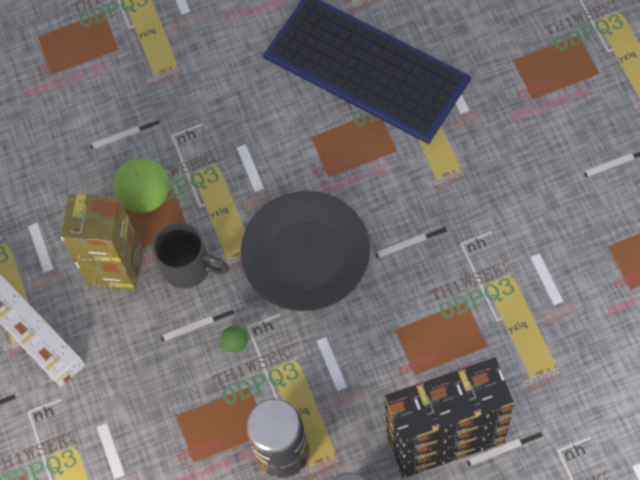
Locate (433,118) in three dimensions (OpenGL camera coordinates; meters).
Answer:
(0.173, 0.185, -2.259)

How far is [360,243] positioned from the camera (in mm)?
2186

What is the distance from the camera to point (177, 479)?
2.09 metres

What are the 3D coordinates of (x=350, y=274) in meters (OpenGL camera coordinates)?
(0.045, -0.051, -2.173)

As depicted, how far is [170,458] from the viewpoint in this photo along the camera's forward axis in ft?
6.88

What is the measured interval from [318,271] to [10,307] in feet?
1.48

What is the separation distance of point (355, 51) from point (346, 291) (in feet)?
1.32

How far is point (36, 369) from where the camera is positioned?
2.16 m

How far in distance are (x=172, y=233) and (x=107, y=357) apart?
0.669 ft

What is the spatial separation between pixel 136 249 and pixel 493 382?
1.946ft

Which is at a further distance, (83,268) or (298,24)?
(298,24)

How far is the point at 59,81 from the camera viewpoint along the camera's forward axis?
7.683ft

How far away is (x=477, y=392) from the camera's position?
6.219 ft

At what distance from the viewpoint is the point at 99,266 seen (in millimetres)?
2120

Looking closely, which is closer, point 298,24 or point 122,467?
point 122,467

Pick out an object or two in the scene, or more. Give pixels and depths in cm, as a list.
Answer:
- jar (278, 438): 194.4 cm
- ball (234, 338): 211.9 cm

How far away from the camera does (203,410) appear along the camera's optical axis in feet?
6.96

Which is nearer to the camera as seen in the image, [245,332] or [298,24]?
[245,332]
